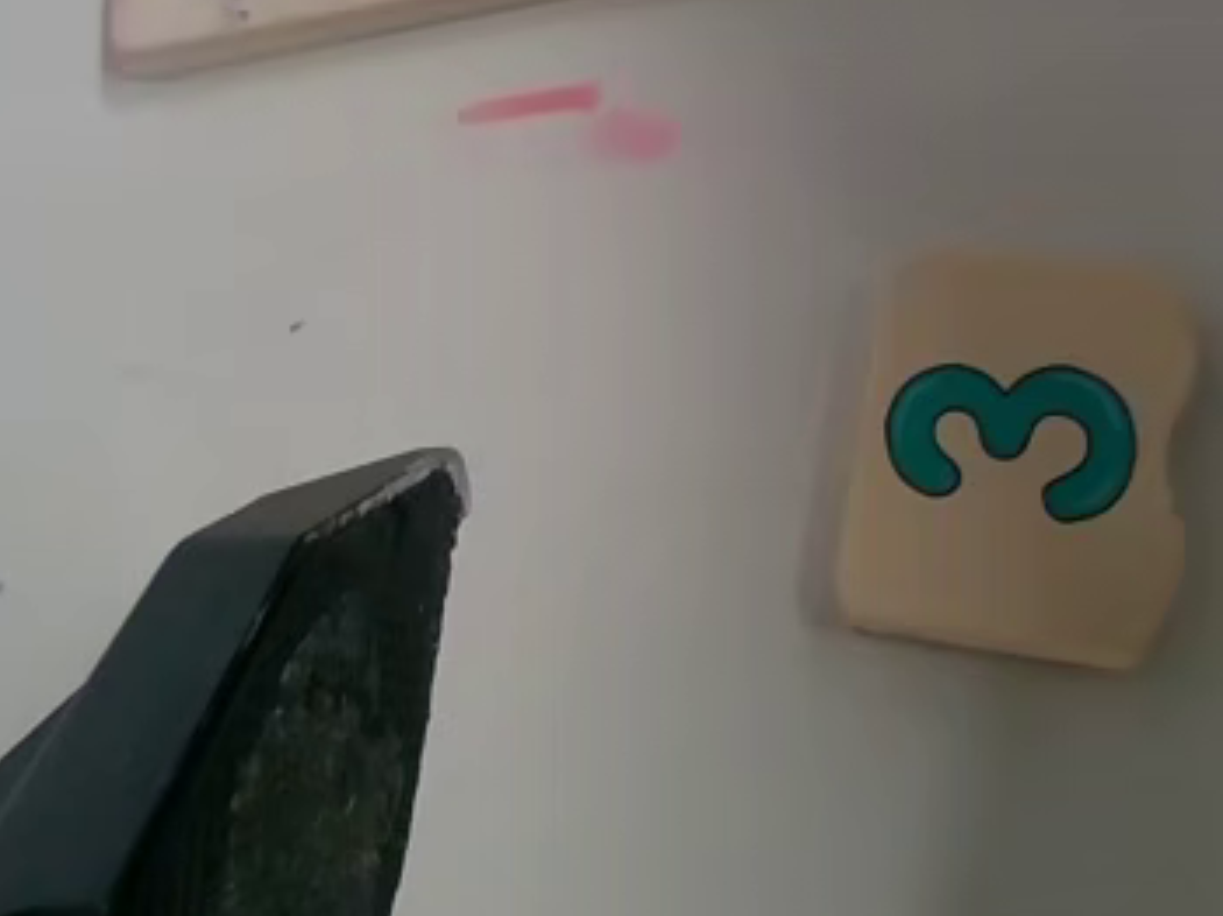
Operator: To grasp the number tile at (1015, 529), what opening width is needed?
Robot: I'd estimate 2.7 centimetres.
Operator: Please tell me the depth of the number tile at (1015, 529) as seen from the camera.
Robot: 11.7 centimetres.
